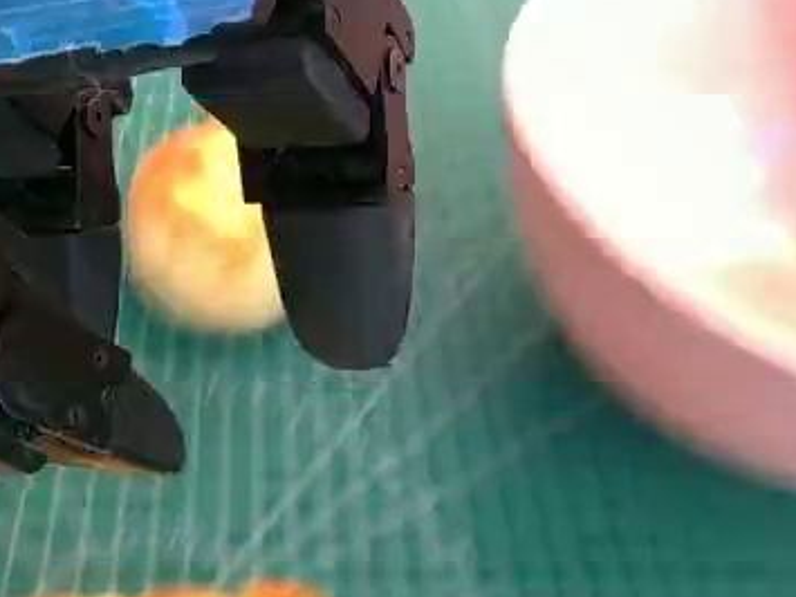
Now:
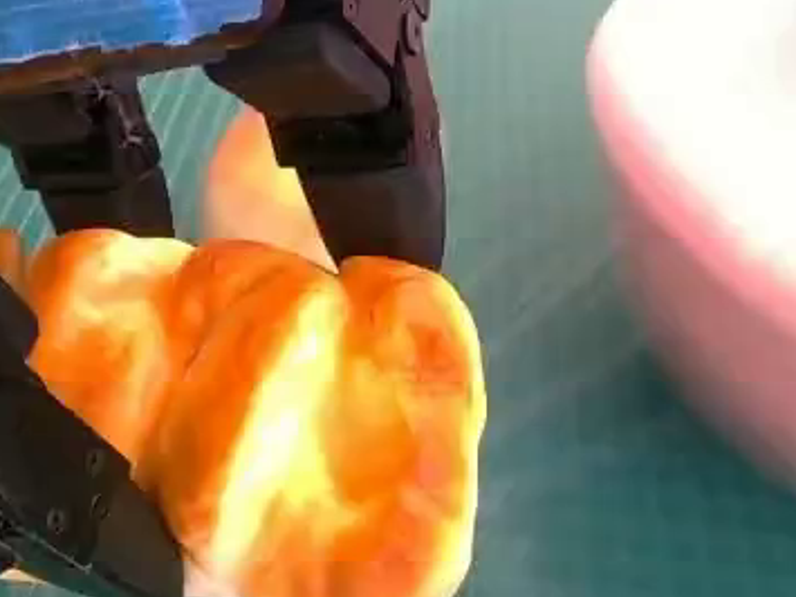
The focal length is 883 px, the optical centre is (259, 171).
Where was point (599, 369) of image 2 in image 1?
[516, 350]
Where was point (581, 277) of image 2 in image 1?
[489, 264]
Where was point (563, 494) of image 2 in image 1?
[502, 470]
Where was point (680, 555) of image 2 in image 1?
[607, 512]
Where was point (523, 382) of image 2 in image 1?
[452, 369]
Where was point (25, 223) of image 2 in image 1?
out of view
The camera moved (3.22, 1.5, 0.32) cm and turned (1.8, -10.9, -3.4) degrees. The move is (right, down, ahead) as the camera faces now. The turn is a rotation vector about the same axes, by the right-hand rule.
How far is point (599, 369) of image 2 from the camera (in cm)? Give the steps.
Match in image 1: (516, 350)
Lens distortion: small
Without the rotation = (516, 350) rotated by (-1.8, 10.9, 3.4) degrees = (701, 416)
Shift in x = 701 - 599 = 102 px
Pixels from centre = 701 - 259 = 442 px
Depth = (focal length × move right - pixels from centre × move ahead) / shift = (883 × 3.22 - 442 × 0.32) / 102 = (2843.26 - 141.44) / 102 = 2701.82 / 102 = 26.5 cm
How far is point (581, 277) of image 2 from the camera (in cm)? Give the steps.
Match in image 1: (489, 264)
Lens distortion: small
Without the rotation = (489, 264) rotated by (-1.8, 10.9, 3.4) degrees = (674, 320)
Shift in x = 674 - 581 = 93 px
Pixels from centre = 674 - 259 = 415 px
Depth = (focal length × move right - pixels from centre × move ahead) / shift = (883 × 3.22 - 415 × 0.32) / 93 = (2843.26 - 132.8) / 93 = 2710.46 / 93 = 29.1 cm
